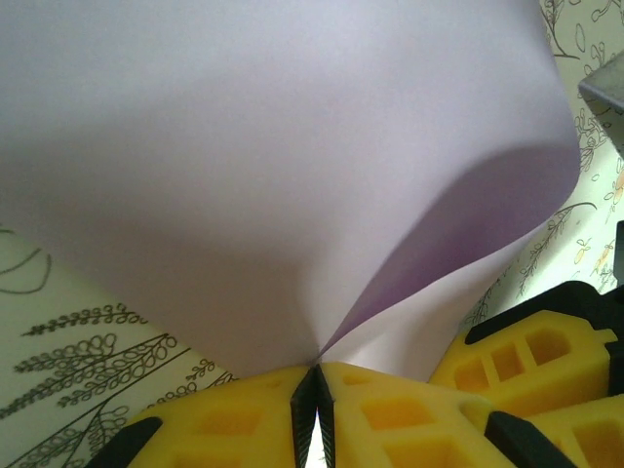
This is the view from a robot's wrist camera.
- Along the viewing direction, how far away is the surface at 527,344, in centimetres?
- 10.7 cm
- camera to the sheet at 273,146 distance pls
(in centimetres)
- 6.6 cm
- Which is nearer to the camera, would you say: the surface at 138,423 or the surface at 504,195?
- the surface at 138,423
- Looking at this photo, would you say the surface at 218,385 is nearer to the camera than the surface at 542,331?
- yes
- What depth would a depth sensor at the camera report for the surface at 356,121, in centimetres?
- 7.5 cm
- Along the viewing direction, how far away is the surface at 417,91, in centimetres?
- 8.2 cm
